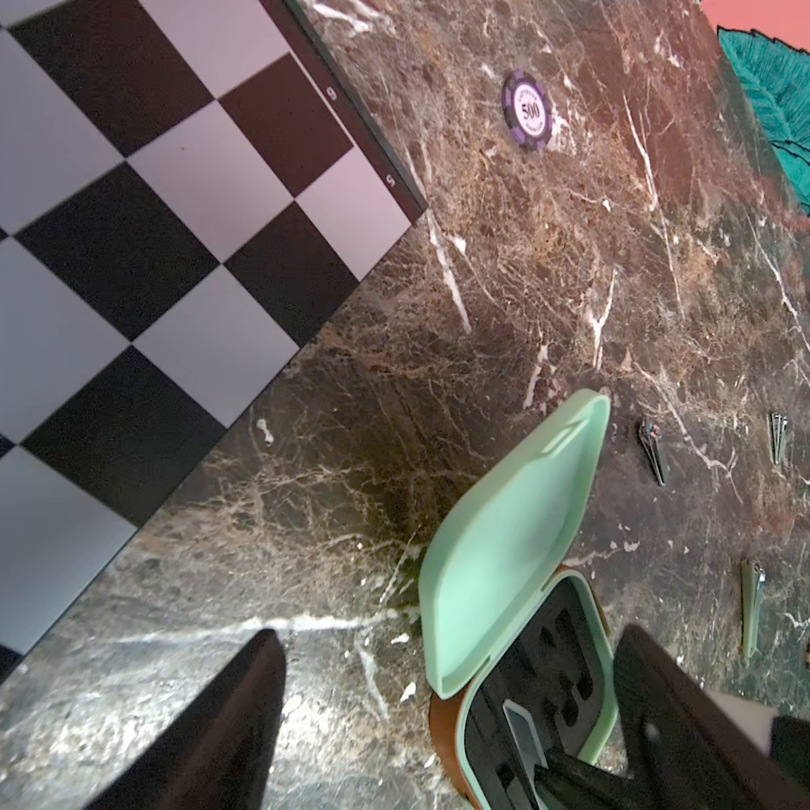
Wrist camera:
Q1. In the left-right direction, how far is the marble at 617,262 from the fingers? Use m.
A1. right: 0.119 m

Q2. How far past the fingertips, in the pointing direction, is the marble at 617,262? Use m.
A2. 0.257 m

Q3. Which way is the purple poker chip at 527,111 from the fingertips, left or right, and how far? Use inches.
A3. right: 1.8 in

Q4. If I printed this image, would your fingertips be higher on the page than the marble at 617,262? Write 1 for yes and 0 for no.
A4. 0

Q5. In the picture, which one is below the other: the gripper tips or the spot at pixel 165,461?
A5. the gripper tips

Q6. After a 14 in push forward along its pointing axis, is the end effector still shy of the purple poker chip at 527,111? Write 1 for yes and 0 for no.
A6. 0

